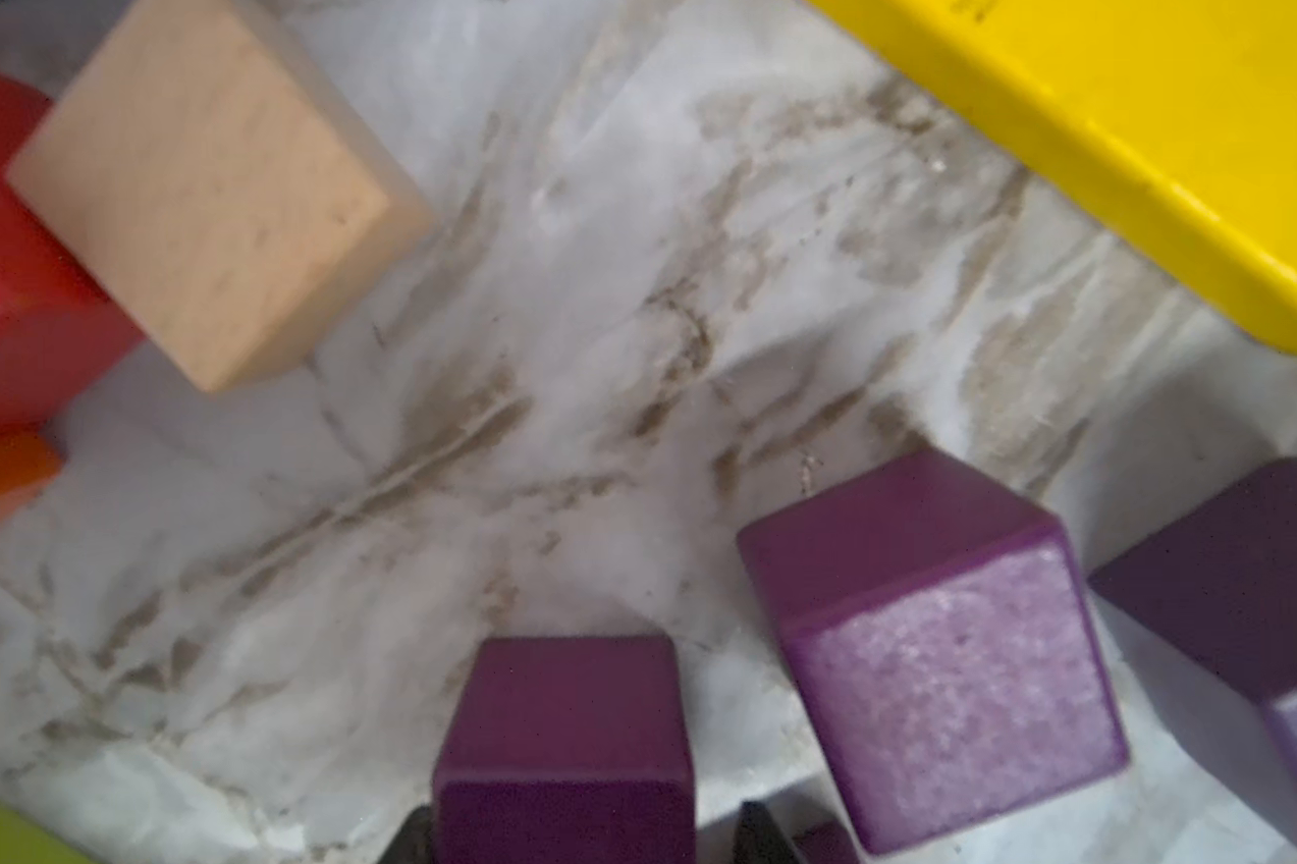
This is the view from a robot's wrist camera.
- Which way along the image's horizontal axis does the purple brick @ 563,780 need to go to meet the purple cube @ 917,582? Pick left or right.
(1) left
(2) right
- 2
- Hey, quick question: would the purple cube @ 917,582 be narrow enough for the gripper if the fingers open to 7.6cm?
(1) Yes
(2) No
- 1
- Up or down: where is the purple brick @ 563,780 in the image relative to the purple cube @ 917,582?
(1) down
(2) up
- 1
